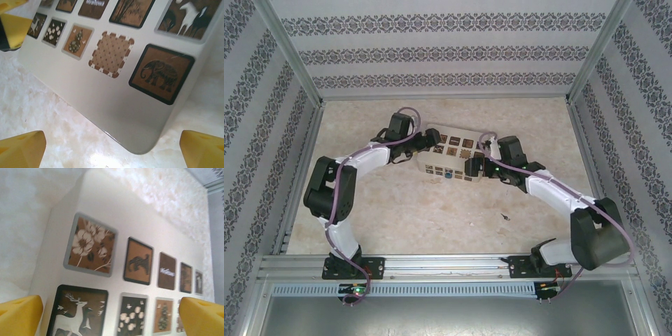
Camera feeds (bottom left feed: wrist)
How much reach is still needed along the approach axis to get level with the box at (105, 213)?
1.6 in.
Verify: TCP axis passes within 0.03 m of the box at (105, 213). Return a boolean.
False
